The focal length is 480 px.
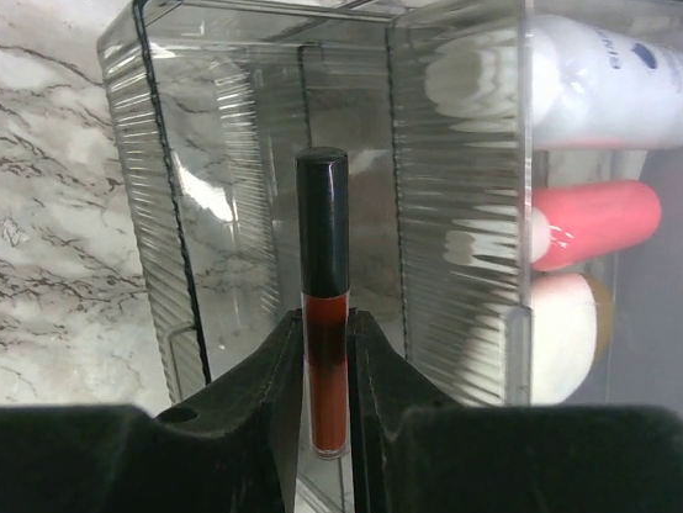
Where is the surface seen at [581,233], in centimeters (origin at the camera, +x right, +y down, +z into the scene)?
(9.4, -0.9, 18.7)

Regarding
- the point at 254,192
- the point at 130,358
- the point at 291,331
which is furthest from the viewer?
the point at 254,192

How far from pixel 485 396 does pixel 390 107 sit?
0.324 feet

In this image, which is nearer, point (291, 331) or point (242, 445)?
point (242, 445)

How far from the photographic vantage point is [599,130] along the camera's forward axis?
0.533 feet

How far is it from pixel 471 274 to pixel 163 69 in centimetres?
16.5

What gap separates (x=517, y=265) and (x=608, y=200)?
3.73 inches

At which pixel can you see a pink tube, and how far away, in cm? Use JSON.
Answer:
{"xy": [596, 223], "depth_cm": 19.3}

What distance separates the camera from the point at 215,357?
0.257 m

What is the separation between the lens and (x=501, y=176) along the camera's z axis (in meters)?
0.134

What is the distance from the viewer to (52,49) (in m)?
0.192

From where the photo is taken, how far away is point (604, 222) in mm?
198

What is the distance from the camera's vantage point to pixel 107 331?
22.2 cm

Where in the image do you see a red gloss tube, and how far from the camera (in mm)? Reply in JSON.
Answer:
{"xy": [323, 243], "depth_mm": 125}

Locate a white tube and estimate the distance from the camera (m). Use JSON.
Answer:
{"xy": [620, 77], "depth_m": 0.156}

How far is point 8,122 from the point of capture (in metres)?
0.188

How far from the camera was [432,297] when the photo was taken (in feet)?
0.546

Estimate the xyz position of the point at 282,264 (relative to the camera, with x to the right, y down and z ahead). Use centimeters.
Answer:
(-3.3, 0.5, 27.2)

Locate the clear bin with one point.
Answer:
(163,146)

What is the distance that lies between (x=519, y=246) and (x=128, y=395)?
0.195m
